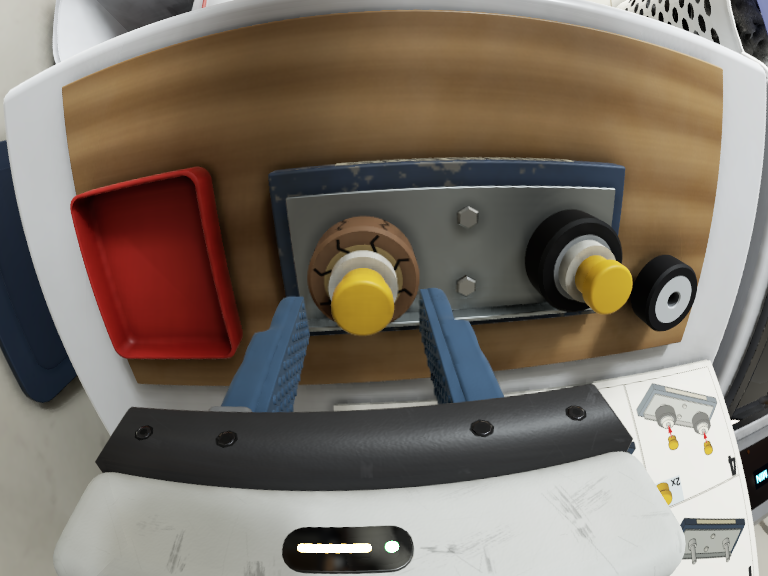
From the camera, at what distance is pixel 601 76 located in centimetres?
19.7

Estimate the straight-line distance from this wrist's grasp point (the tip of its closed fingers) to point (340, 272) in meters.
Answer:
0.027

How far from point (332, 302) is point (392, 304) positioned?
0.086 feet

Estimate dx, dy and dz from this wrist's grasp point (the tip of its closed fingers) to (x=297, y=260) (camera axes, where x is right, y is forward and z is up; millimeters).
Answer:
(-43, 62, 27)

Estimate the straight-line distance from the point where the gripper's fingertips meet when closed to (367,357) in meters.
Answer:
0.123

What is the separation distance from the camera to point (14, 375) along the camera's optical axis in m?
0.435

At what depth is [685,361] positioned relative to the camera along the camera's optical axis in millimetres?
322

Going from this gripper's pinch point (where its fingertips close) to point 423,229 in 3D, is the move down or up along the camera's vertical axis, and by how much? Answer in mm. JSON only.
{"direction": "up", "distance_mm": 45}

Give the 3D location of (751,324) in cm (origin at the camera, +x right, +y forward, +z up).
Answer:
(47.6, 32.6, -4.7)

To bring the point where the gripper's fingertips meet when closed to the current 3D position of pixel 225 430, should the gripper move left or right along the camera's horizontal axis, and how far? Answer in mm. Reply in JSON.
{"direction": "left", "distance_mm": 23}

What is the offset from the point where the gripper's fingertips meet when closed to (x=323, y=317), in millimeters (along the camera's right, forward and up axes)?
(-30, 79, -8)

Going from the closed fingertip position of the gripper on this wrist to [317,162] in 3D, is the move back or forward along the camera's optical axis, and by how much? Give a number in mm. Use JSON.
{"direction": "forward", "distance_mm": 56}

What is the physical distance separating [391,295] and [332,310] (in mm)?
27

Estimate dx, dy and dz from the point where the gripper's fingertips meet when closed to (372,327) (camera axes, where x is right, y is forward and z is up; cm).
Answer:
(0.4, 0.5, -0.7)

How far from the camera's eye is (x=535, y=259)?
7.83 inches

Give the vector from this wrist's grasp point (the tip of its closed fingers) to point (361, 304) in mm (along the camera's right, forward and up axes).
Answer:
(-1, 0, 4)

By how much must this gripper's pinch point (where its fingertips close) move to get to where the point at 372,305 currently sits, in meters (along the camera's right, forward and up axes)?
(0.004, 0.001, 0.003)

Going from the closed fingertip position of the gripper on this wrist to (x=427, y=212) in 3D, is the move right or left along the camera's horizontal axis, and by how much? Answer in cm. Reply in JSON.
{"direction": "right", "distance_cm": 3.4}

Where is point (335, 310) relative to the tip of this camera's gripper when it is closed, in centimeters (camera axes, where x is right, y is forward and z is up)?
(-1.2, 0.1, 0.1)

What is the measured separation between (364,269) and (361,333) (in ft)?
0.099
